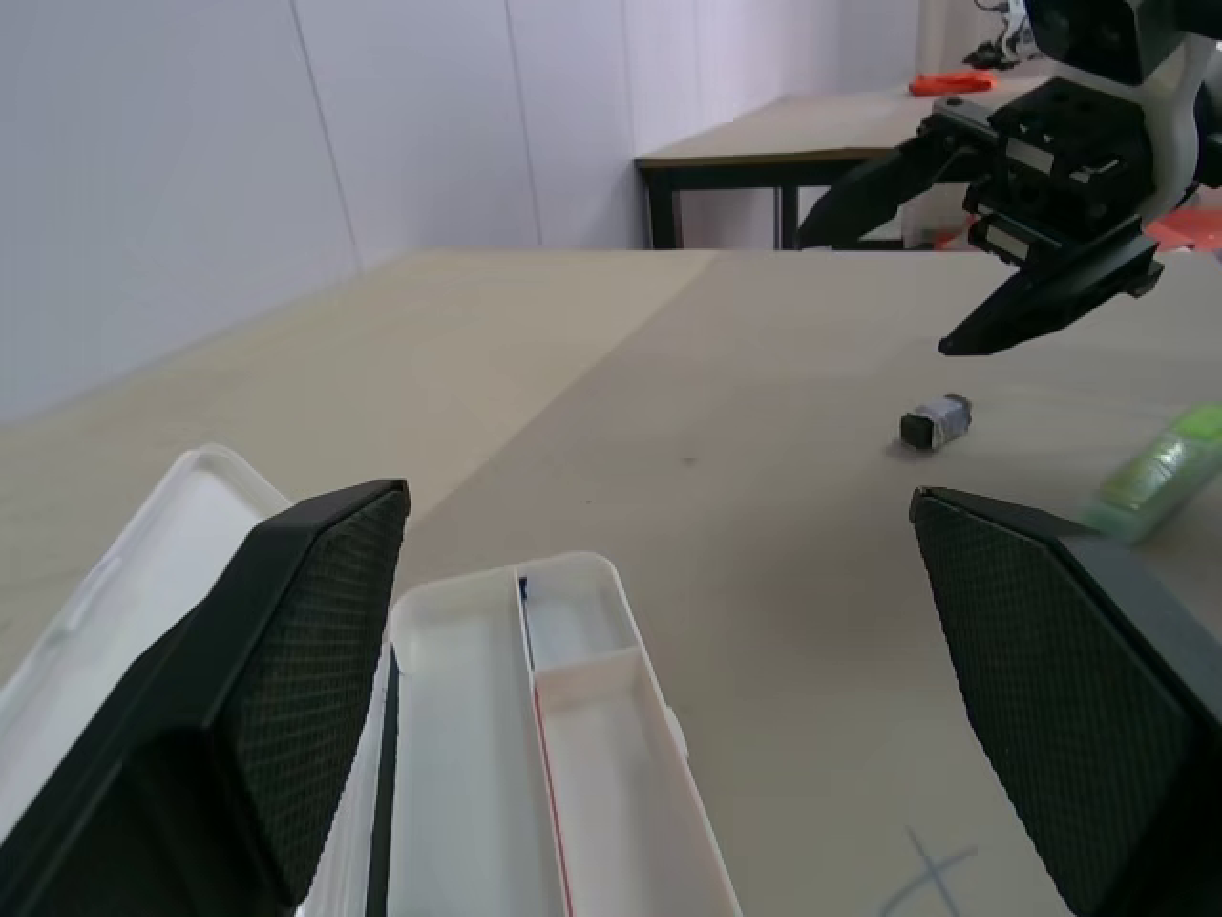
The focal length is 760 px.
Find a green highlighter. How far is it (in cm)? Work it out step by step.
Pixel: (1169, 472)
Edge pixels: (1143, 452), (1185, 501)
Apparent span = sqrt((1185 - 1143)**2 + (501 - 452)**2) = 65 px
Physical span ~ 2.5 cm
Depth = focal length * physical span / apparent span = 760 * 2.5 / 65 = 29.2 cm
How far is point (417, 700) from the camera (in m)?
0.267
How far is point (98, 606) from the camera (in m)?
0.182
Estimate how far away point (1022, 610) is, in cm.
7.8
